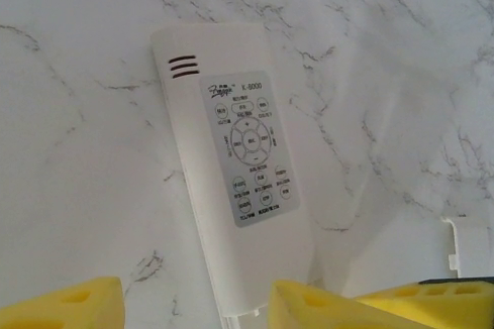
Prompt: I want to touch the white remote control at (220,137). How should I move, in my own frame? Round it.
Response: 0.01 m to the right, 0.01 m up and 0.07 m forward, gripper frame.

